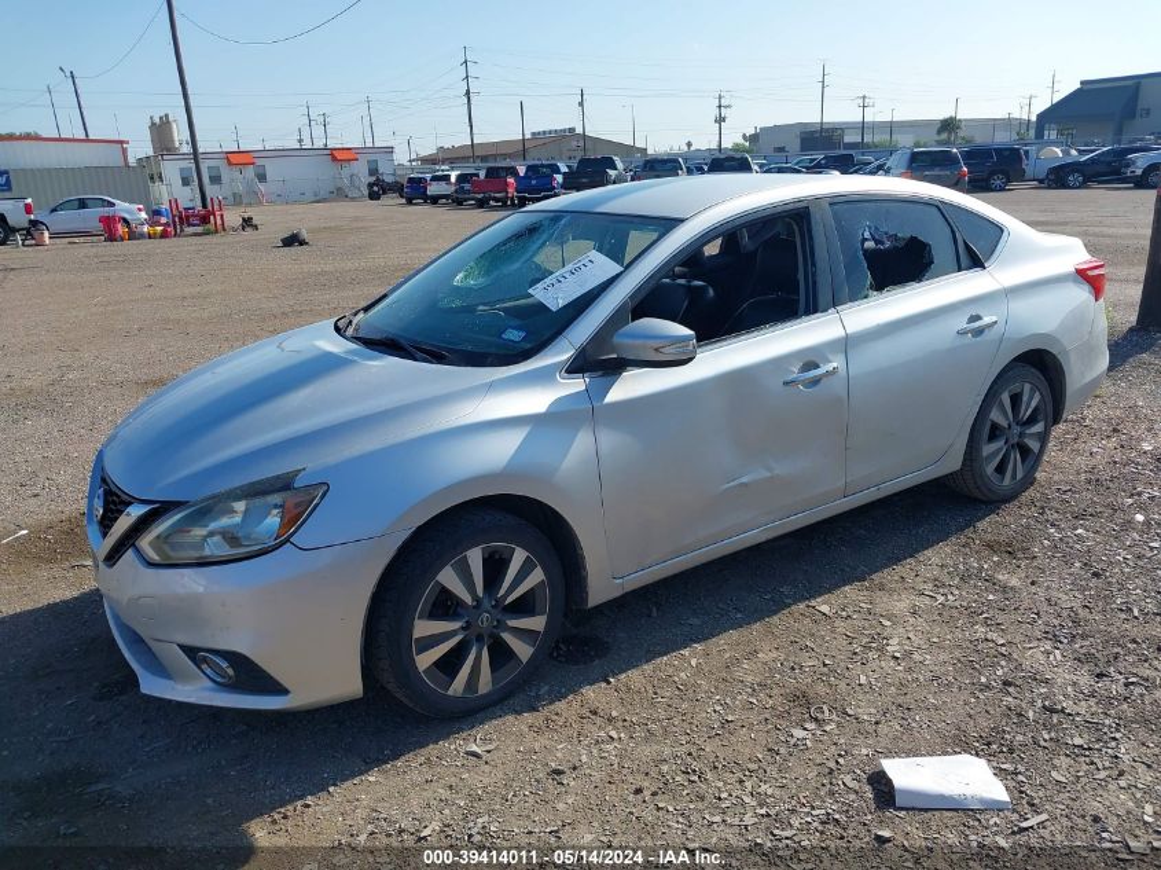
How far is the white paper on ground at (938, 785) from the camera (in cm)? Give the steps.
Edge pixels: (890, 782), (1002, 782)
Physical size ≈ 33.5 cm
Size in pixels = 1002 - 890 = 112 px
Focal length ≈ 920 px
Distance from the camera = focal length * physical size / size in pixels = 920 * 33.5 / 112 = 275.2 cm
